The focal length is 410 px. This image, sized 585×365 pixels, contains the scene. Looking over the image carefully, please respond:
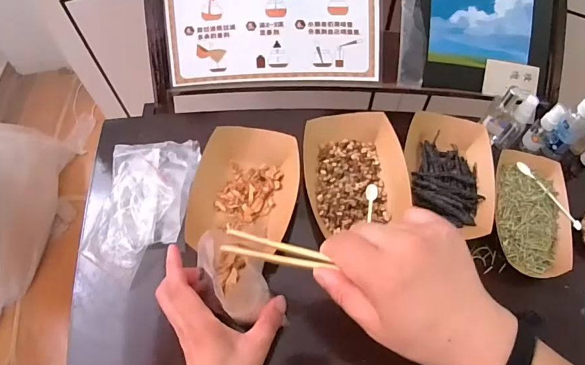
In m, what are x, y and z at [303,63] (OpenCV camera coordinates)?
(0.017, -0.168, 0.560)

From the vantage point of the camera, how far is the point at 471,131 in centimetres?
51.4

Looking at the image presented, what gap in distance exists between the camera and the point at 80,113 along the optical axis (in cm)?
124.5

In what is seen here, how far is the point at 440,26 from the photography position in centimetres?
52.3

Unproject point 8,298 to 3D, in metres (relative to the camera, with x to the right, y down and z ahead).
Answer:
(-0.831, 0.316, 0.955)

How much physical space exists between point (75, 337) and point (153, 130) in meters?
0.647

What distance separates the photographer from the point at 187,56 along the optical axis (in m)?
0.547

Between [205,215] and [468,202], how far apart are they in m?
0.322

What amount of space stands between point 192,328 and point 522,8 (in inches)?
23.89

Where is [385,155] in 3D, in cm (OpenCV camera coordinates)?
(11.5, -3.6, 50.2)

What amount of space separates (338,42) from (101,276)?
43.5 centimetres

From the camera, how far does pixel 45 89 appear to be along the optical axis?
4.329ft

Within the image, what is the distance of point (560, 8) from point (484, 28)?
0.149 metres

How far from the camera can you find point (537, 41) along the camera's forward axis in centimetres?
52.0

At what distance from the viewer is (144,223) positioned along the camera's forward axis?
0.459 meters

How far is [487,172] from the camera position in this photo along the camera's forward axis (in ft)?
1.597

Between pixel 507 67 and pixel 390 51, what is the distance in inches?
7.10

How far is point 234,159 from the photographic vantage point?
519 mm
